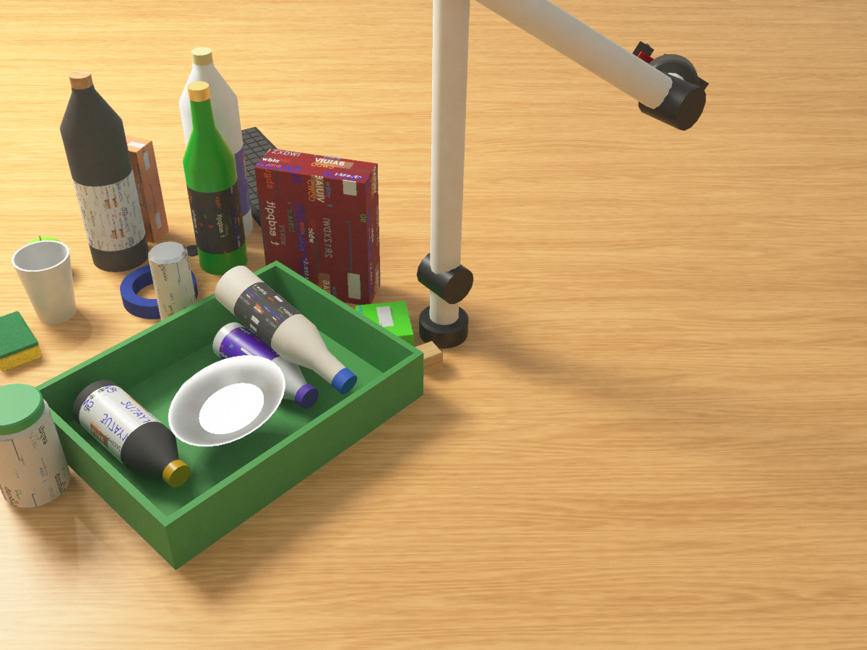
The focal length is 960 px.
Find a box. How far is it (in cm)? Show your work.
Pixel: (322, 220)
Edges: (261, 227), (378, 224)
Apparent size = √((378 − 261)² + (227 − 224)²) = 117 px
Physical size ≈ 17.3 cm
Distance from the camera = focal length × physical size / apparent size = 960 × 17.3 / 117 = 141.9 cm
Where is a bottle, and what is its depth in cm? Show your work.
Pixel: (130, 432)
Edges: (115, 456), (152, 415)
Apparent size = √((152 − 115)² + (456 − 415)²) = 55 px
Physical size ≈ 6.4 cm
Distance from the camera = focal length × physical size / apparent size = 960 × 6.4 / 55 = 111.7 cm
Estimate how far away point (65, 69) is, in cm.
209.1
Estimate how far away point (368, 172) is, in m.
1.34
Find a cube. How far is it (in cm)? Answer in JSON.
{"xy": [431, 357], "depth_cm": 131.5}
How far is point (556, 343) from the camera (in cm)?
138.8
